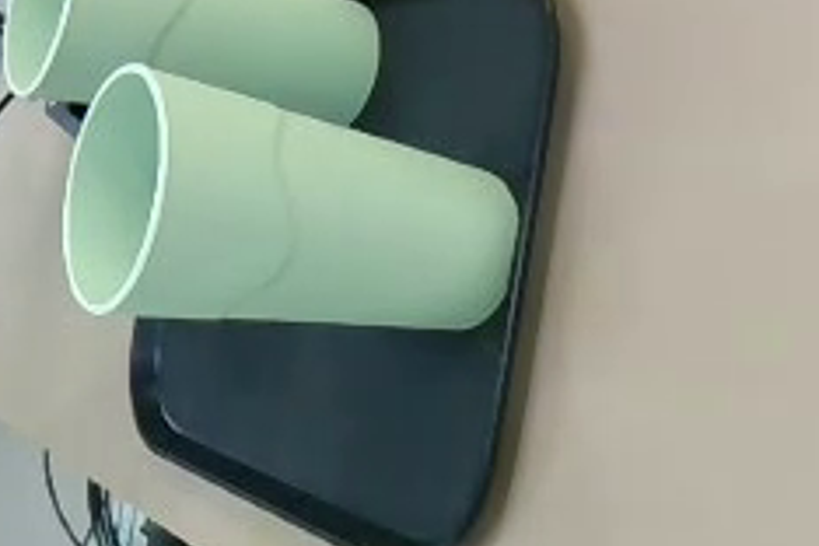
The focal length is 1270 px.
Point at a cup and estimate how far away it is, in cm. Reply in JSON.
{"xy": [218, 204], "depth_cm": 40.5}
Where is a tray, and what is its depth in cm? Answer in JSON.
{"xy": [358, 432], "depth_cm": 56.9}
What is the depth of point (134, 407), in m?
0.751
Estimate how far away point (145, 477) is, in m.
0.763
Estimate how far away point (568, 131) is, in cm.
46.7
